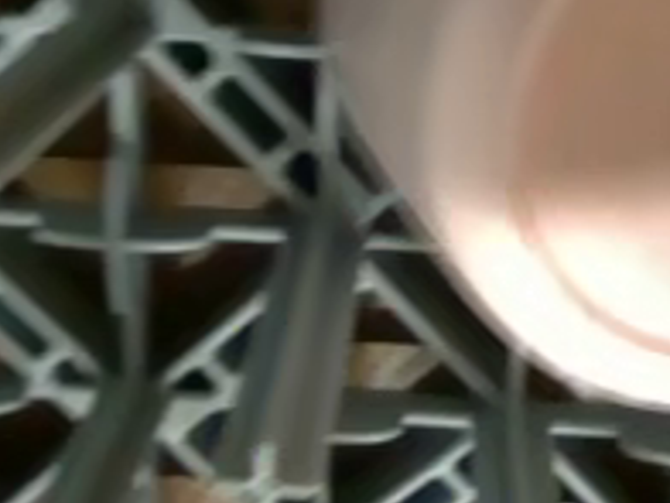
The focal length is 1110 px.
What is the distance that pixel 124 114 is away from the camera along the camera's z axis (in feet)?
0.666

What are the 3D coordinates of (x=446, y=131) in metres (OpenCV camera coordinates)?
(0.011, -0.012, 0.111)

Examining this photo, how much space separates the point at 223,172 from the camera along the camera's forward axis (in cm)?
21.1

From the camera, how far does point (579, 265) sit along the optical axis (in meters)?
0.110

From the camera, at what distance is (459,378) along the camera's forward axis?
0.221 m

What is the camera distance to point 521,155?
10.7cm

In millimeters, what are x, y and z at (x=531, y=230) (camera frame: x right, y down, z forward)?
(20, -2, 109)

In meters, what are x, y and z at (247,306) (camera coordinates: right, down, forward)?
(-0.016, 0.010, 0.216)

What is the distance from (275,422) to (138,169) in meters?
0.077

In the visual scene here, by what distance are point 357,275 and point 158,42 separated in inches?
2.12

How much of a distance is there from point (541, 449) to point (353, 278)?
53mm

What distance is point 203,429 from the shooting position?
0.764 feet

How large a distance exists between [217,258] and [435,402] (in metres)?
0.052

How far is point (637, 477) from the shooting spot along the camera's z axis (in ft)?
0.758

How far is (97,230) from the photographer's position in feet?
0.689

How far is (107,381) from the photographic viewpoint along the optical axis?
8.78 inches

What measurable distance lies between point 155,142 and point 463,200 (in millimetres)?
112
